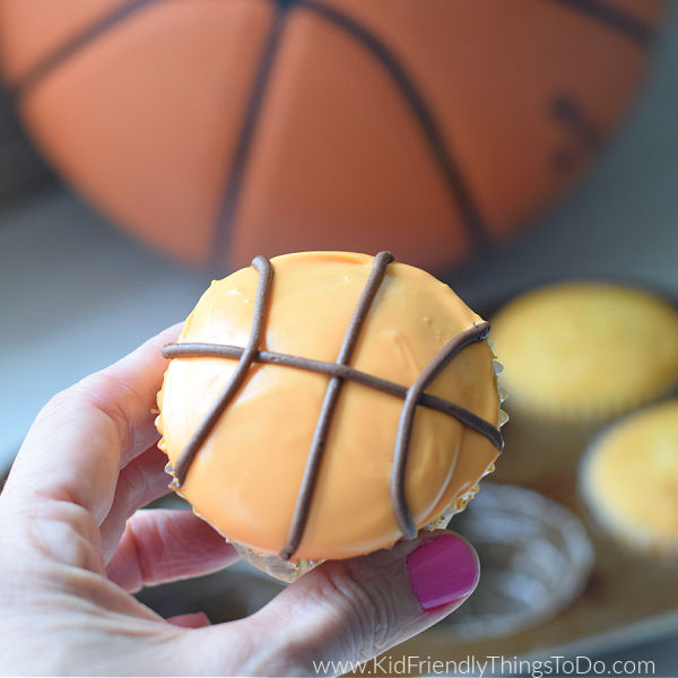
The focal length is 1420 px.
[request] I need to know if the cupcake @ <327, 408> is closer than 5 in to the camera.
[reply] No.
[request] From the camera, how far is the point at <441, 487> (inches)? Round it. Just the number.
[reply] 11
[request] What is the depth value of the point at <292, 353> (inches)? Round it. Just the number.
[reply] 11
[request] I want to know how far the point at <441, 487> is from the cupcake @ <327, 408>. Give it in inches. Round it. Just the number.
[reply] 1
